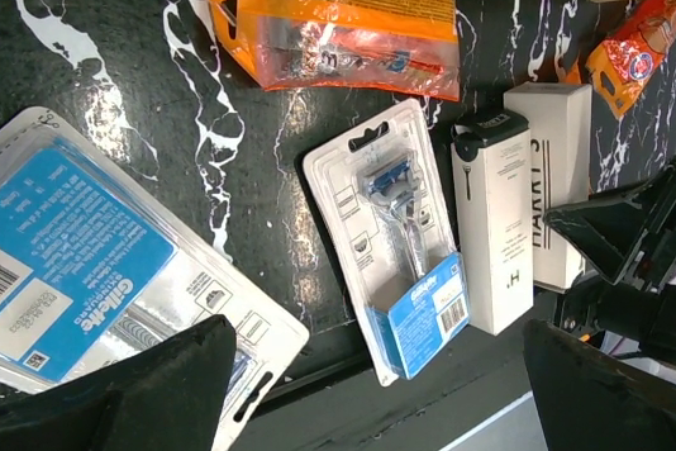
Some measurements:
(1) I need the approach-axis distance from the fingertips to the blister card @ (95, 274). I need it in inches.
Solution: 2.0
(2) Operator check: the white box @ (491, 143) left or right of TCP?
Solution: right
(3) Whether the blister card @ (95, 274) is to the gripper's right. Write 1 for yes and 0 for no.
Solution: 0
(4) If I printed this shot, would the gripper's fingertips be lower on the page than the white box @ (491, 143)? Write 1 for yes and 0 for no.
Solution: 1
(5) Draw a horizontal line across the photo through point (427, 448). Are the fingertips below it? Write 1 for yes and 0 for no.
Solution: 0
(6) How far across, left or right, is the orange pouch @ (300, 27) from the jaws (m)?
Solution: left by 0.043
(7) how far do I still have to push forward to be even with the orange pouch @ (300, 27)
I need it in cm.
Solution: 16.8
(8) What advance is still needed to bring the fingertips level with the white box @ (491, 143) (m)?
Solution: 0.209
